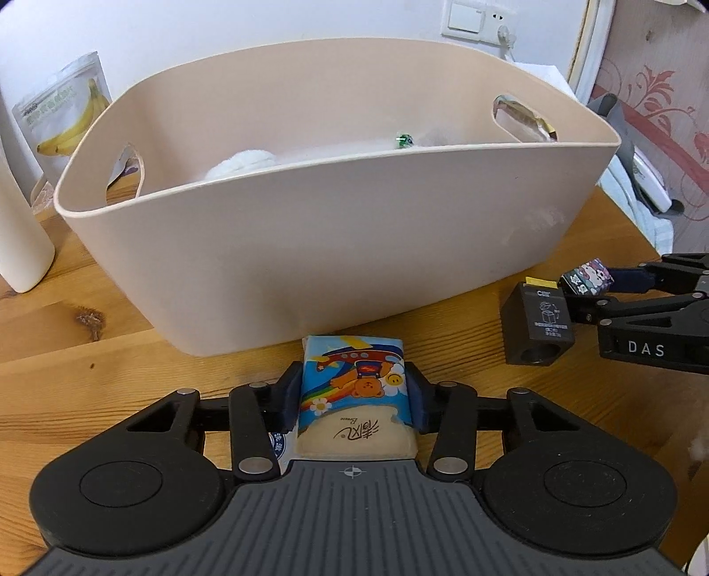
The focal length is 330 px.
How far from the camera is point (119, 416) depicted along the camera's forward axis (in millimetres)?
147

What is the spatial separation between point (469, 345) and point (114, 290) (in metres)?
0.249

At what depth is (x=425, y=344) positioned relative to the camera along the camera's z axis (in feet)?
0.605

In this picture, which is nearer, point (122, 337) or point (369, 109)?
point (122, 337)

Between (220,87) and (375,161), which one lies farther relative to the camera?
(220,87)

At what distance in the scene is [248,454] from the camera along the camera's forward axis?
0.065 m

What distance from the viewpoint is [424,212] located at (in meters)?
0.113

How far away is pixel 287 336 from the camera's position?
164mm

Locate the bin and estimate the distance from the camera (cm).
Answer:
[336,247], 11.5 cm

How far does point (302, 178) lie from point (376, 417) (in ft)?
0.278

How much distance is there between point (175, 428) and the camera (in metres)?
0.071

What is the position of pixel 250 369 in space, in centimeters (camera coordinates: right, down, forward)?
(-5.6, 4.3, 17.1)

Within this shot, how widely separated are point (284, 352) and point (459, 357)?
3.90 inches

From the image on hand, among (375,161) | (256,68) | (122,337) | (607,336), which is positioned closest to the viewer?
(375,161)

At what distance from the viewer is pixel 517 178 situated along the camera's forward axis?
0.369 ft

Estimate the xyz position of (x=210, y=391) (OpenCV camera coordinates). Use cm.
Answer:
(-7.7, 5.5, 16.2)

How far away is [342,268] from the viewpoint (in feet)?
0.418

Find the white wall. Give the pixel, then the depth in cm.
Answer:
(265, 22), 35.9 cm

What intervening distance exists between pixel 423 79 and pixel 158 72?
229 millimetres
